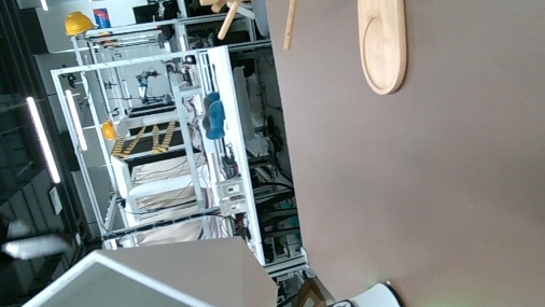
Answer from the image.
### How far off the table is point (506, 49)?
About 0.0cm.

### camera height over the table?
About 38.1cm.

